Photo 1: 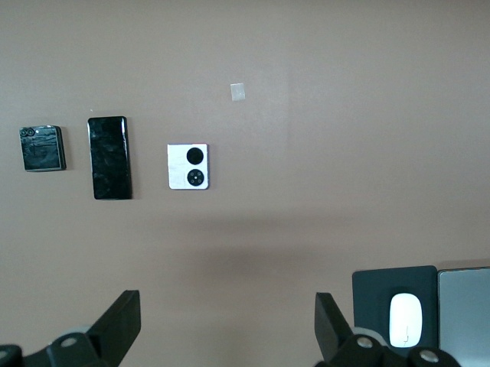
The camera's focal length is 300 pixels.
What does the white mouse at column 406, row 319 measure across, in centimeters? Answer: approx. 6.2 centimetres
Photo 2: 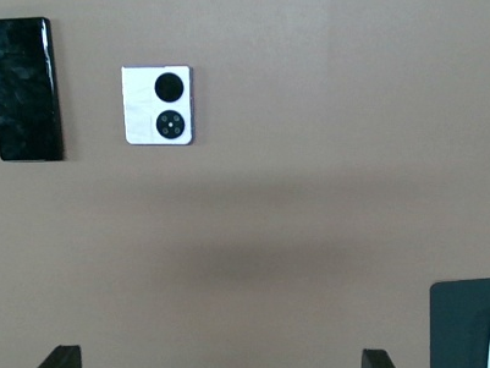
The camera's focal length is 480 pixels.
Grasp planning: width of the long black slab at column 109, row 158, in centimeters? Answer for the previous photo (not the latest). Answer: approx. 7.4 centimetres
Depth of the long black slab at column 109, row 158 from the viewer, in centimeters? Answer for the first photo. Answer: approx. 56.3 centimetres
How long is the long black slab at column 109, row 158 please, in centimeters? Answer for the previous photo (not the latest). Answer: approx. 15.8 centimetres
